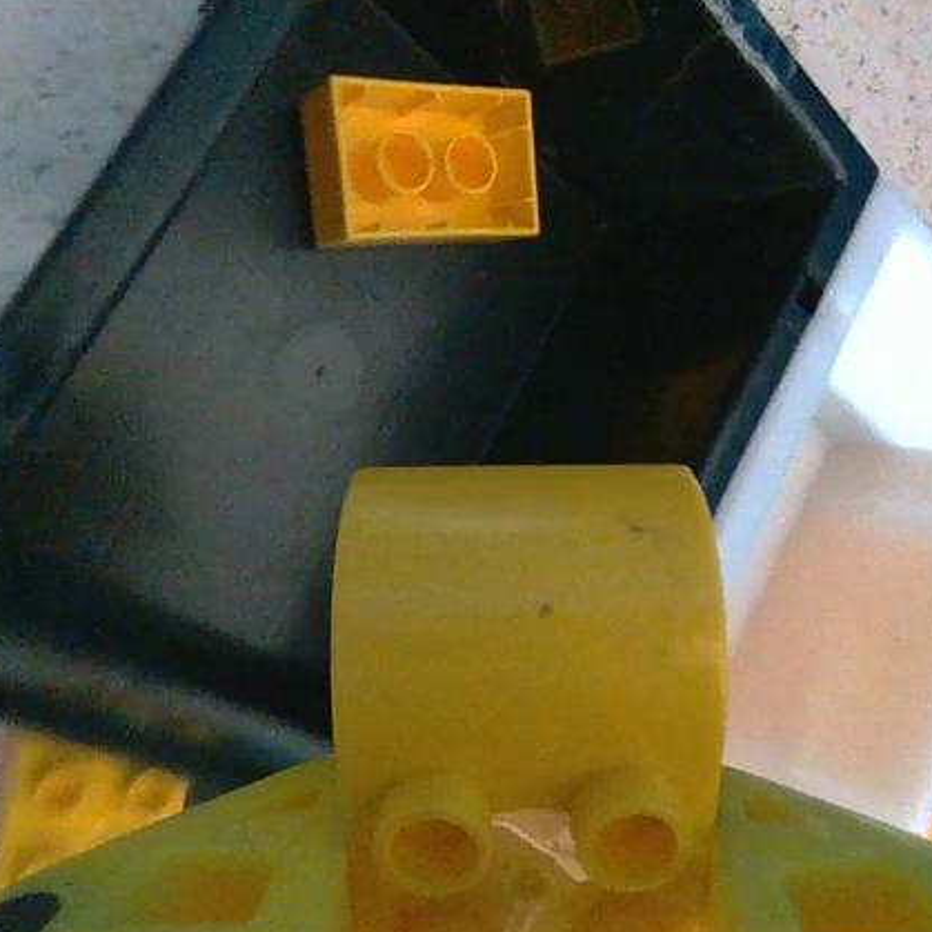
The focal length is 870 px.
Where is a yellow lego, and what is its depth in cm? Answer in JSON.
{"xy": [412, 161], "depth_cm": 18.6}
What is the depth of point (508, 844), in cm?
7.2
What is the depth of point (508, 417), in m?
0.23
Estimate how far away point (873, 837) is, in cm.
7.2
